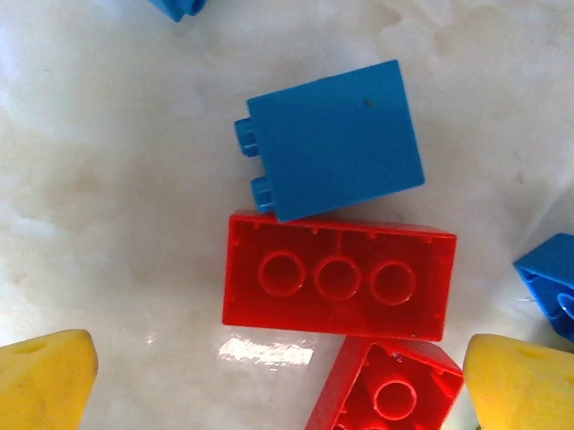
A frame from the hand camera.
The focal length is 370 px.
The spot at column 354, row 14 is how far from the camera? 11.9 centimetres
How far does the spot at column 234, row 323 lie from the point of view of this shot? 10.6 centimetres
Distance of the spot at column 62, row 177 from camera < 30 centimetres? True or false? true
